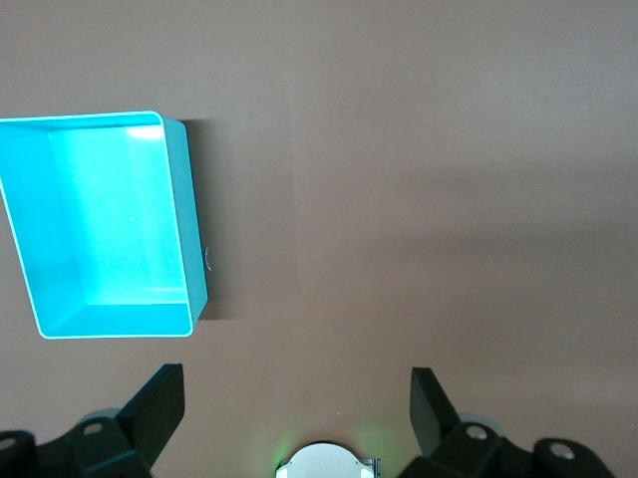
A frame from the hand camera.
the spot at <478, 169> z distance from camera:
592 mm
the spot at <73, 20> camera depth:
555 mm
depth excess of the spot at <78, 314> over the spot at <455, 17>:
115 mm
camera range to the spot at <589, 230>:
610 mm
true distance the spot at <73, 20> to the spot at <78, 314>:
458 mm
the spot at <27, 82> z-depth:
581 mm
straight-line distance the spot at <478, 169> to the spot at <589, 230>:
209 mm
